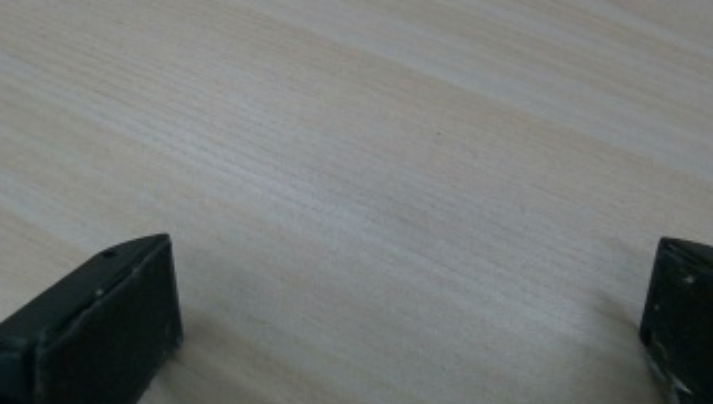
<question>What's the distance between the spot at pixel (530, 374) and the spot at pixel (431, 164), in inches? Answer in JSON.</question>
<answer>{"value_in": 2.1}</answer>
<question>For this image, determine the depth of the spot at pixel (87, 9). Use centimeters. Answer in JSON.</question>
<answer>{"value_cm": 14.6}</answer>
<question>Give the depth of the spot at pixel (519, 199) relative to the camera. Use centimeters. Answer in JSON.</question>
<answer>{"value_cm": 11.2}</answer>
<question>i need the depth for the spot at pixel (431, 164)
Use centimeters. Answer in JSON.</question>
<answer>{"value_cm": 11.7}</answer>
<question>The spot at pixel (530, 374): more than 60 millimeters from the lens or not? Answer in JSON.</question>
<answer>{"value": true}</answer>
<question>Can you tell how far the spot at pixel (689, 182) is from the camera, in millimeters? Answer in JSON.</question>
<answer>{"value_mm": 114}</answer>
